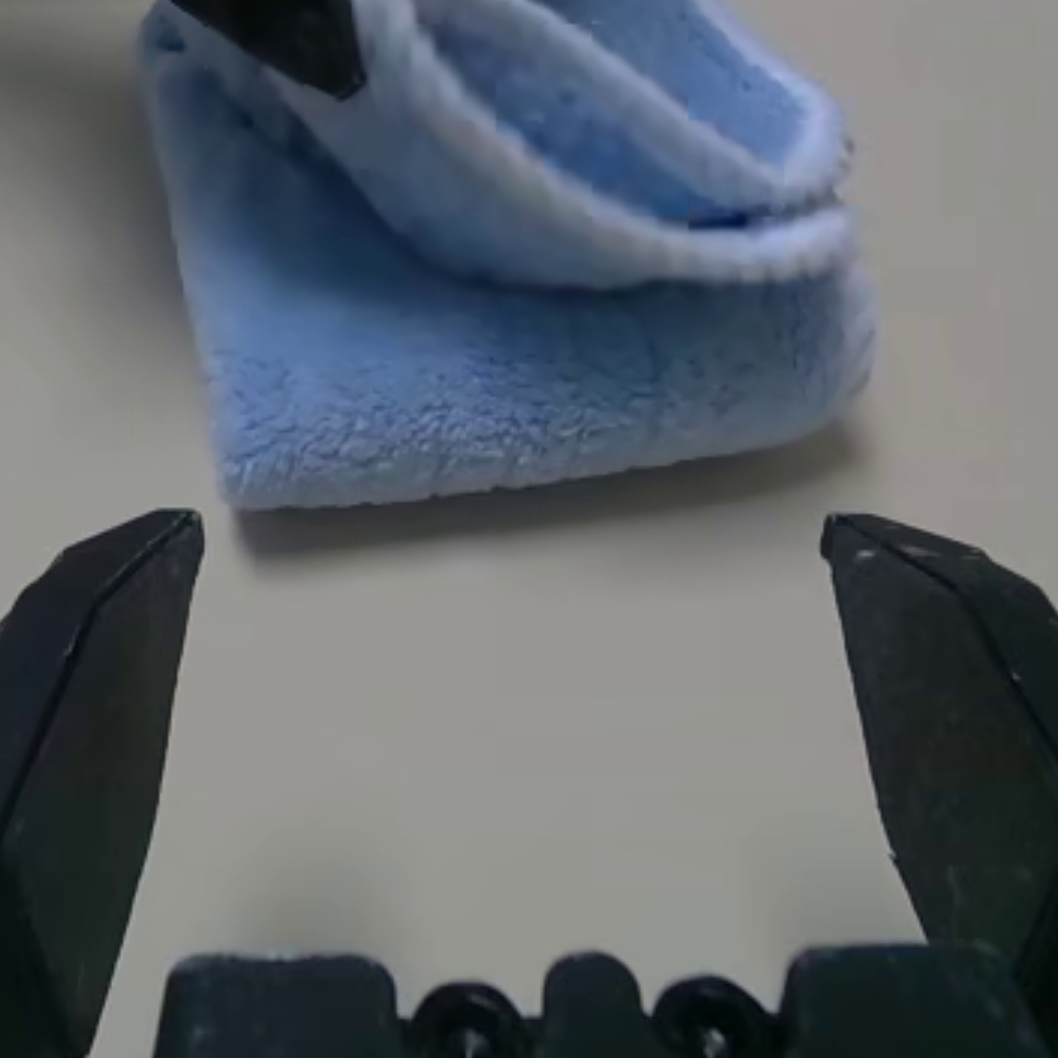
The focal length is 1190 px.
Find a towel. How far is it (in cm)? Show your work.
Location: (557, 253)
Edge pixels: (179, 257), (843, 129)
Apparent size = √((843 - 179)² + (257 - 129)²) = 676 px
Actual size ≈ 13.6 cm
Distance from the camera = focal length × actual size / apparent size = 1190 × 13.6 / 676 = 23.9 cm
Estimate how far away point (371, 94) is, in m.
0.217
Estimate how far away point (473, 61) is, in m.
0.218
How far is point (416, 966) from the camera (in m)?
0.168
